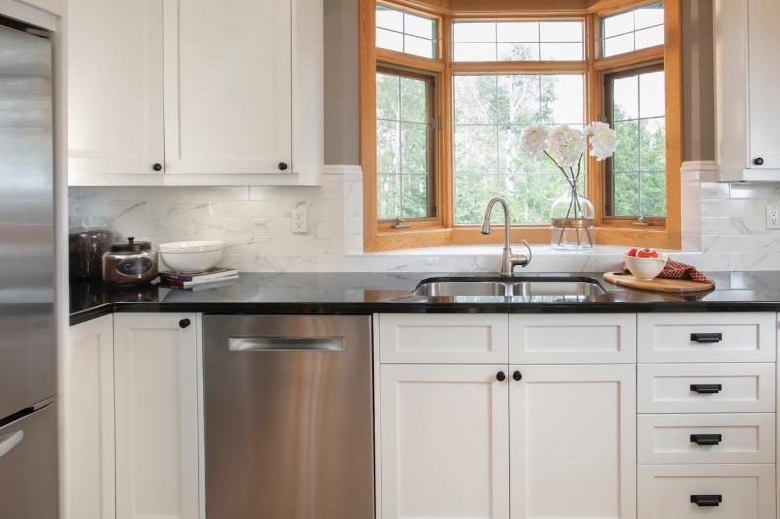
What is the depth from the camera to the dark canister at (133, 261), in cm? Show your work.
Opposite edges: (101, 260), (159, 260)
True size across the line of sight ≈ 22.6 cm
Apparent size = 159 - 101 = 58 px
Focal length ≈ 620 px
Distance = focal length × true size / apparent size = 620 × 22.6 / 58 = 241.6 cm
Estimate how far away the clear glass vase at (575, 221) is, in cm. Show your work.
Opposite edges: (567, 191), (567, 250)
True size across the line of sight ≈ 27.5 cm
Apparent size = 250 - 191 = 59 px
Distance = focal length × true size / apparent size = 620 × 27.5 / 59 = 289.0 cm
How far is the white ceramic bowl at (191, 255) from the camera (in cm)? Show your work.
Opposite edges: (157, 252), (225, 248)
True size across the line of sight ≈ 27.8 cm
Apparent size = √((225 - 157)² + (252 - 248)²) = 68 px
Distance = focal length × true size / apparent size = 620 × 27.8 / 68 = 253.5 cm
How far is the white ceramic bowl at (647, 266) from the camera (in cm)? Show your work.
Opposite edges: (623, 262), (665, 262)
True size across the line of sight ≈ 16.4 cm
Apparent size = 665 - 623 = 42 px
Distance = focal length × true size / apparent size = 620 × 16.4 / 42 = 242.1 cm
